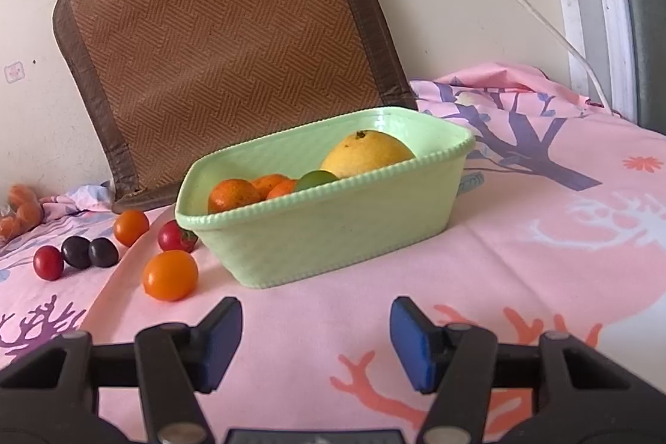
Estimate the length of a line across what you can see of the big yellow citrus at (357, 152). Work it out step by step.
True size ~ 4.8 cm
Edges: (320, 164), (400, 140)
Size in pixels = sqrt((400 - 320)**2 + (164 - 140)**2) = 84 px
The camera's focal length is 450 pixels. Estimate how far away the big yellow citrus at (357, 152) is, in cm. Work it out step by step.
Distance from the camera = focal length * true size / size in pixels = 450 * 4.8 / 84 = 25.7 cm
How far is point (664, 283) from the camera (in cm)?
15.5
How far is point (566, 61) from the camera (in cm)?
52.5
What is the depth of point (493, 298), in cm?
18.7
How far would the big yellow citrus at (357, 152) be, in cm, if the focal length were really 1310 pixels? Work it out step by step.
Distance from the camera = focal length * true size / size in pixels = 1310 * 4.8 / 84 = 74.9 cm
